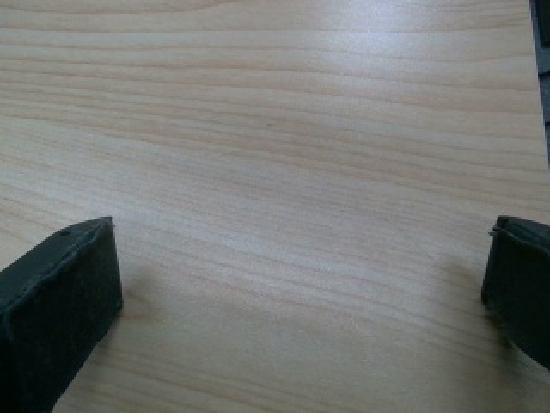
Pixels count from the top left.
dist the spot at pixel (x=121, y=133) to the spot at pixel (x=188, y=85)? Report lengths in centimetres. A rough figure will do.
=> 3 centimetres
Tell me how far into the scene the spot at pixel (x=188, y=85) sits, measured from the camera. Report lengths in centimetres. A rough figure will do.
=> 13 centimetres
Please compare the spot at pixel (x=514, y=129) and the spot at pixel (x=165, y=341) and say which is nearer to the camera.
=> the spot at pixel (x=165, y=341)
What's the camera's distance to the spot at pixel (x=208, y=190)? Report lengths in centimetres. A rough figure will do.
=> 11 centimetres
Q: distance between the spot at pixel (x=473, y=131) and the spot at pixel (x=165, y=341)? Report lengths in centimetres. A rough figure will do.
=> 11 centimetres
Depth reading at the spot at pixel (x=121, y=133)? Report lengths in centimetres. A rough figure will do.
=> 12 centimetres
